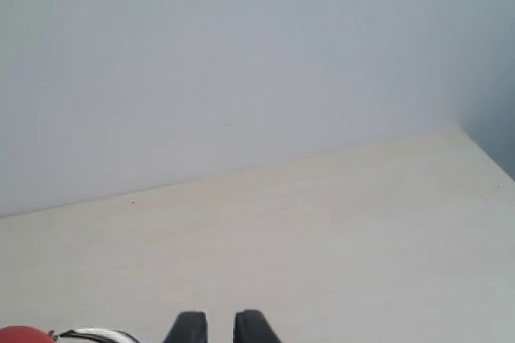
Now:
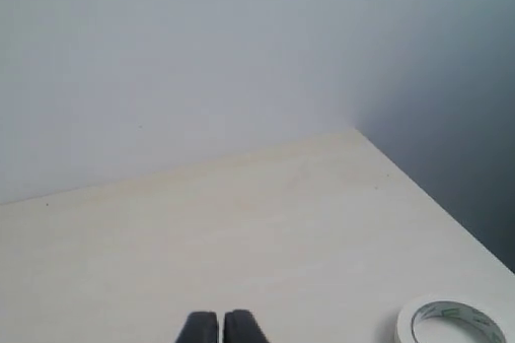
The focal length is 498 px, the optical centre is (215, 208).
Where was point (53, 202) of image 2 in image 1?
[139, 200]
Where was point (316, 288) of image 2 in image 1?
[420, 316]
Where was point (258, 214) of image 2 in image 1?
[351, 225]
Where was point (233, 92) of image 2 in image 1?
[329, 92]
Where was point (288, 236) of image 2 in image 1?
[386, 253]
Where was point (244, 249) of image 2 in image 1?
[338, 264]
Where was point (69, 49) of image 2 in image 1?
[164, 50]
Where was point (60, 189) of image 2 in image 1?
[145, 187]
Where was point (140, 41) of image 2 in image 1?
[236, 40]
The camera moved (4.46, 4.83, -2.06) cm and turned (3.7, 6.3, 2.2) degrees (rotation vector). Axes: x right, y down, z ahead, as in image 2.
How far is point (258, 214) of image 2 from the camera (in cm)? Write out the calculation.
In image 1: (351, 225)
Lens distortion: small
Corrected for the turn = (351, 225) rotated by (-3.7, -6.3, -2.2) degrees = (295, 252)
Shift in y = 252 - 214 = 38 px
Pixels from centre = 252 - 208 = 44 px
Depth = (focal length * move down - pixels from centre * move ahead) / shift = (498 * 4.83 - 44 * (-2.06)) / 38 = (2405.34 - (-90.64)) / 38 = 2495.98 / 38 = 65.7 cm
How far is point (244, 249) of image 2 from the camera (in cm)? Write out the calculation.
In image 1: (338, 264)
Lens distortion: small
Corrected for the turn = (338, 264) rotated by (-3.7, -6.3, -2.2) degrees = (285, 292)
Shift in y = 292 - 249 = 43 px
Pixels from centre = 292 - 208 = 84 px
Depth = (focal length * move down - pixels from centre * move ahead) / shift = (498 * 4.83 - 84 * (-2.06)) / 43 = (2405.34 - (-173.04)) / 43 = 2578.38 / 43 = 60.0 cm
